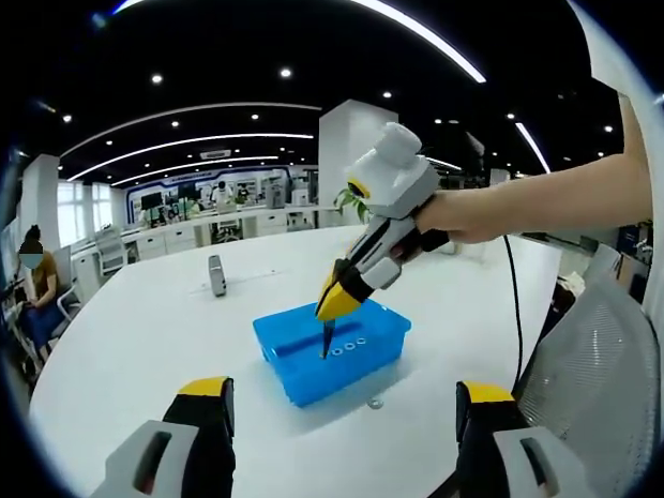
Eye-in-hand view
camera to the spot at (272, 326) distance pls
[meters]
0.274
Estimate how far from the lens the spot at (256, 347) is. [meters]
0.291
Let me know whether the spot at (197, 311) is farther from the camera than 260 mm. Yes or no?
yes
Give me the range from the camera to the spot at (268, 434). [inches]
6.1
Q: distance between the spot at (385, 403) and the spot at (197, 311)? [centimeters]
38.8
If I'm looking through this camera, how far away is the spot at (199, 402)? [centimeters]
6.5
